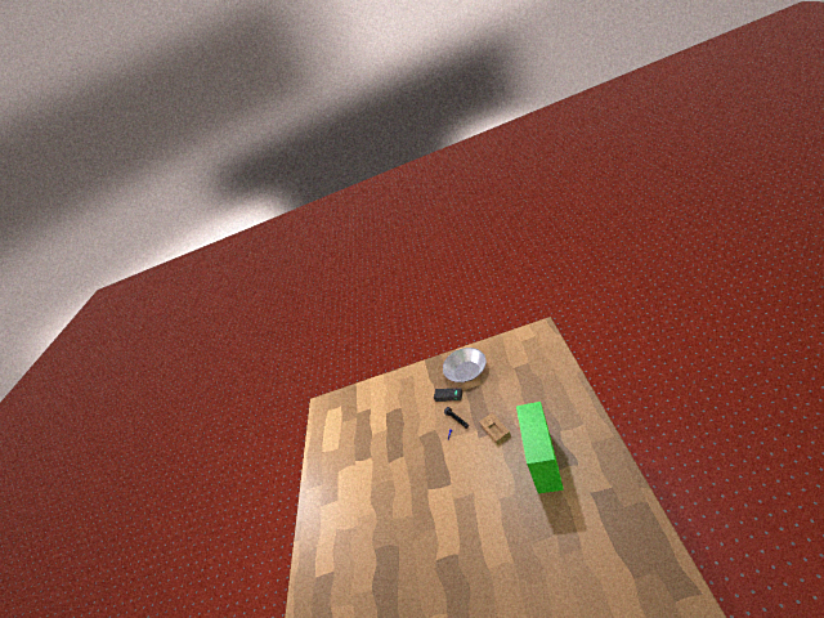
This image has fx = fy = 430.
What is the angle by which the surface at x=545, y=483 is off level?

90 deg

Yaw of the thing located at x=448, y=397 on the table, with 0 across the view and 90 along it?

14 deg

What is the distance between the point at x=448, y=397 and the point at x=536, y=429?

0.291 m

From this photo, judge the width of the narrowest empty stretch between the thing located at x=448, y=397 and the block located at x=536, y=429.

0.189 m

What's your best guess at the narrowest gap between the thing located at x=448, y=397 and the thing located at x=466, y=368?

0.013 m

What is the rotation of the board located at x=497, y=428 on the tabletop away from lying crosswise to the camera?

63 deg

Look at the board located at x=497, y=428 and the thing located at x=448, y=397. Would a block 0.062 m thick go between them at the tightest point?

yep

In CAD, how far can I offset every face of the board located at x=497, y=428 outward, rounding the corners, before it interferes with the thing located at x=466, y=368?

0.104 m

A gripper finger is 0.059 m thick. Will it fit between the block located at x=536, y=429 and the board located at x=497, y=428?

nope

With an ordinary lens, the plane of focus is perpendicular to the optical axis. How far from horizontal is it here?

54 deg

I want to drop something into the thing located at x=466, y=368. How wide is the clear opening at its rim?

0.109 m

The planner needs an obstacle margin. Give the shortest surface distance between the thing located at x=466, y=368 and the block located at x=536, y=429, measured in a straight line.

0.191 m

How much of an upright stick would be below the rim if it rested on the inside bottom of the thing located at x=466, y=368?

0.027 m

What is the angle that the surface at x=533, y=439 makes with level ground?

0 deg

